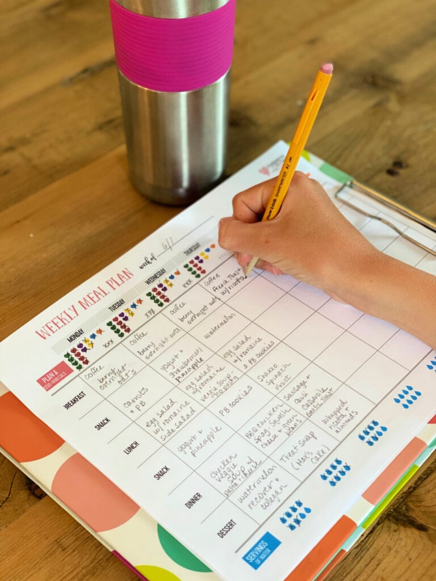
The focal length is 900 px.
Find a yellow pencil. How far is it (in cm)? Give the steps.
Pixel: (296, 147)
Endpoints: (247, 276), (329, 63)
Span in the image = √((329 - 247)² + (276 - 63)²) = 228 px
Real span ≈ 16.0 cm
Distance = focal length × real span / span in the image = 900 × 16.0 / 228 = 63.2 cm
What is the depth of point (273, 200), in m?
0.668
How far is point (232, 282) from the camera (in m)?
0.695
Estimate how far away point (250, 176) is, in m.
0.755
